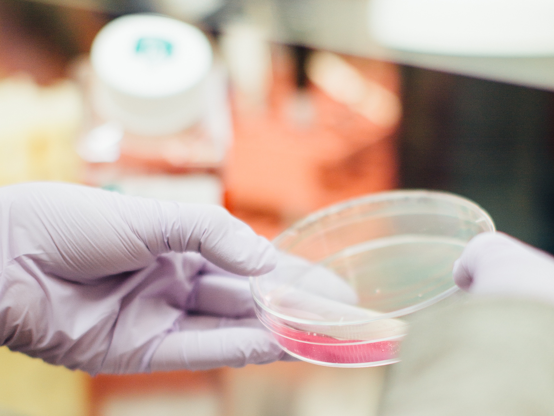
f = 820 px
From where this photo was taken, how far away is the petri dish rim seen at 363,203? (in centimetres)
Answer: Approximately 34.9 centimetres
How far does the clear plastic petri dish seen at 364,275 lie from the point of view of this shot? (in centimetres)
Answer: Approximately 34.2 centimetres
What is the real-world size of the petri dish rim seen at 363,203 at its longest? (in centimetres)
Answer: Approximately 10.0 centimetres
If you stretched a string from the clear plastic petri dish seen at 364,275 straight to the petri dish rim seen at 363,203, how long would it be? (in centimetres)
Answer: Approximately 3.1 centimetres
